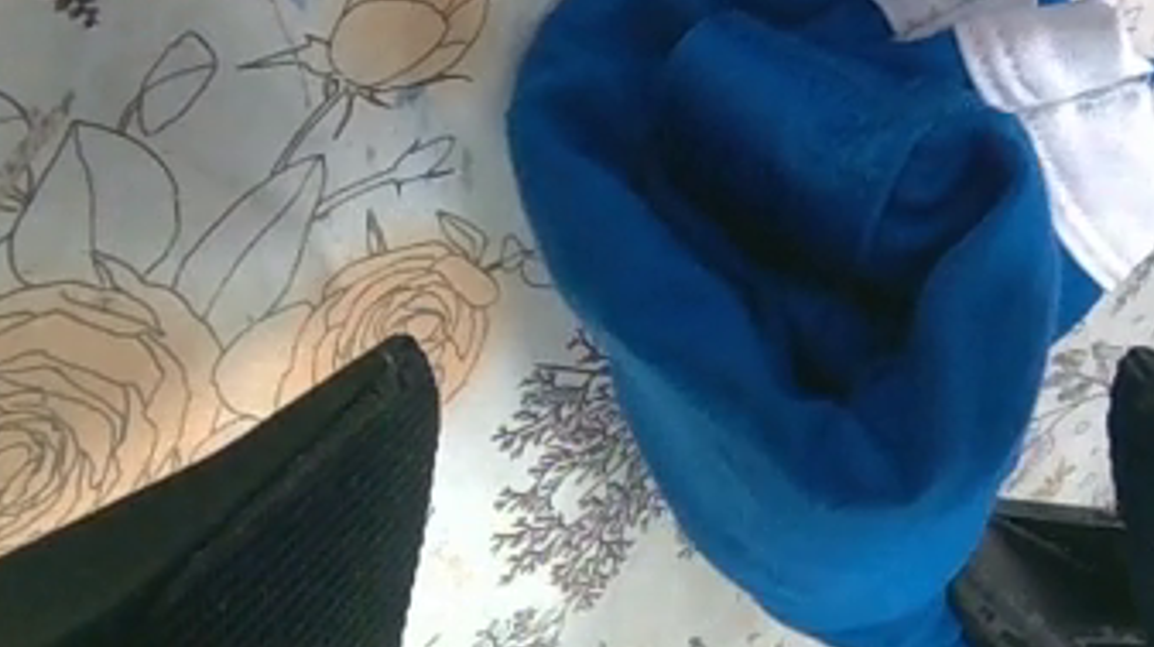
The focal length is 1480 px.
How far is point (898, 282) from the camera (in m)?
0.154
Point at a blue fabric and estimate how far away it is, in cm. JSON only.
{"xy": [826, 289], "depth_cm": 15.7}
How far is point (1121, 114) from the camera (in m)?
0.184
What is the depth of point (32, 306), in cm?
13.2
